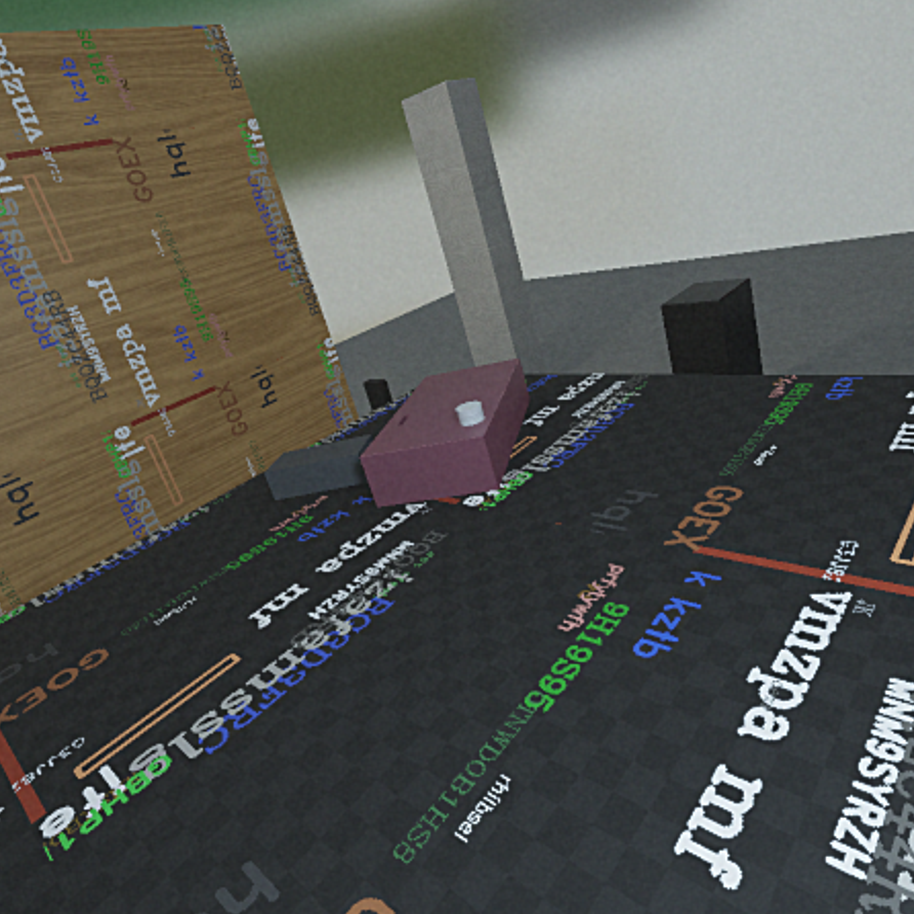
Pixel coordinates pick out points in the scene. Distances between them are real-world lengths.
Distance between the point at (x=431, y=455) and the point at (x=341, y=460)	13.1 cm
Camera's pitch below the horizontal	22 degrees
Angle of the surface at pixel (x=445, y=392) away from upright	90 degrees
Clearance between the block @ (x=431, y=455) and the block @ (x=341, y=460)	3.2 cm
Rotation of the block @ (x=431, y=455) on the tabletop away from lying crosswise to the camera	76 degrees
